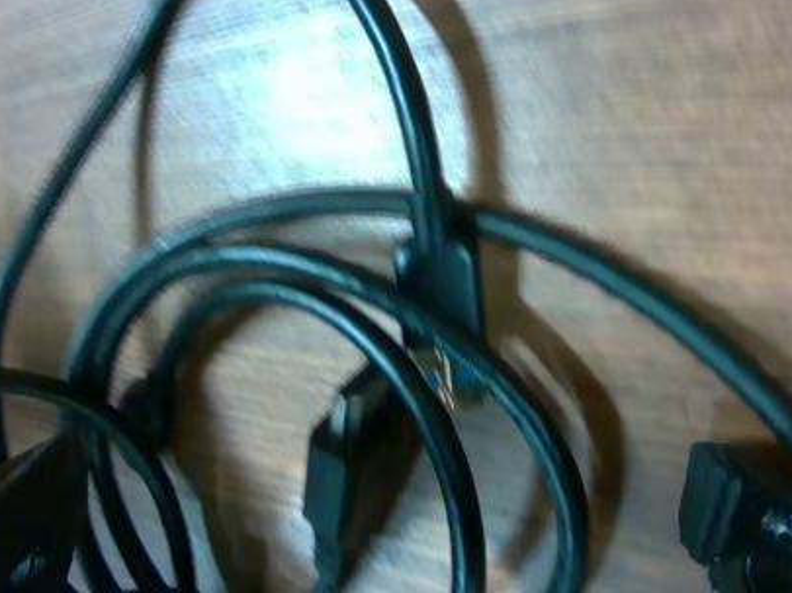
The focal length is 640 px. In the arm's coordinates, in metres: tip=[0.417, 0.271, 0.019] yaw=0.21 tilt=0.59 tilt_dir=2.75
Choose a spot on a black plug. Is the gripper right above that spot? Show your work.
Black plug: at (364, 439)
Spot straight below the gripper: (447, 427)
Gap right in the picture ≈ -0.015 m
Gap up in the picture ≈ -0.005 m
Picture right, in the arm's axes = (cos(yaw), sin(yaw)) = (cos(0.21), sin(0.21)) = (0.978, 0.208)
Picture up, in the arm's axes = (-sin(yaw), cos(yaw)) = (-0.208, 0.978)
Move = gap right * picture right + gap up * picture up = -0.015 * (0.978, 0.208) + (-0.005) * (-0.208, 0.978) = (-0.014, -0.008) m
Target = tip + move = (0.417, 0.271) + (-0.014, -0.008) = (0.403, 0.263) m
Distance to move = sqrt((-0.014)^2 + (-0.008)^2) = 0.016 m
Lined up (within 0.02 m)? 0.016 < 0.02, so yes
